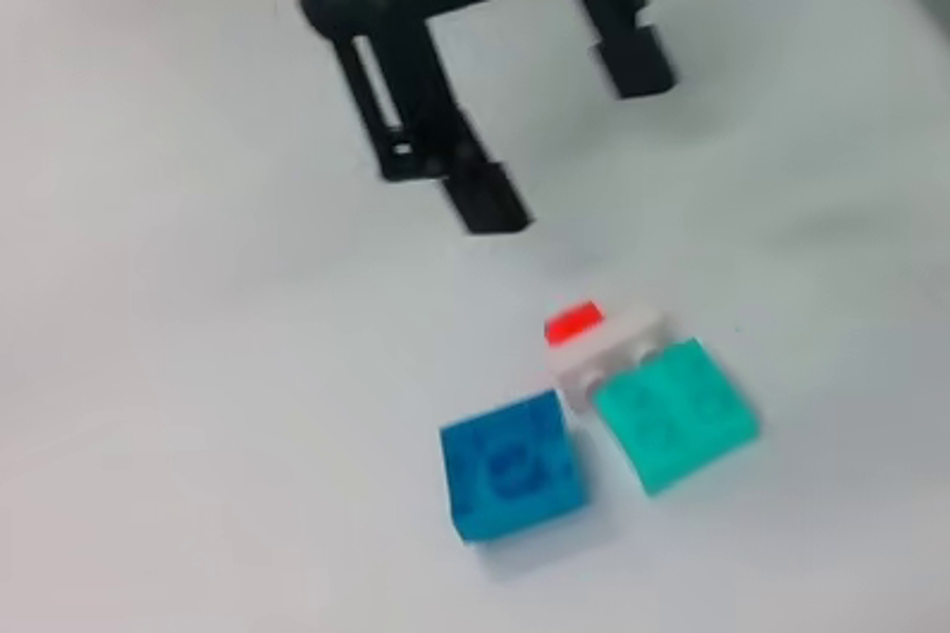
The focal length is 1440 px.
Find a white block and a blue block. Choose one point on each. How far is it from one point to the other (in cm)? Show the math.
White block: pixel (626, 337), depth ≈ 37.0 cm
Blue block: pixel (511, 462), depth ≈ 35.4 cm
Gap across the image ≈ 4.0 cm
Depth gap = 37.0 − 35.4 = 1.6 cm
Straight-line distance = √(gap across the image² + depth gap²) = √(4.0² + 1.6²) = 4.3 cm
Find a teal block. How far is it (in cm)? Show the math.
Pixel: (674, 414)
Edges: (618, 444), (726, 383)
Size in pixels = √((726 − 618)² + (444 − 383)²) = 124 px
Real size ≈ 3.0 cm
Distance from the camera = focal length × real size / size in pixels = 1440 × 3.0 / 124 = 34.8 cm
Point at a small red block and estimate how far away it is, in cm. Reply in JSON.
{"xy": [574, 321], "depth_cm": 38.2}
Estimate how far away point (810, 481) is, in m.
0.339
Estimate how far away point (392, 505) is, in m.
0.371
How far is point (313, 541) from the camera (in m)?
0.369
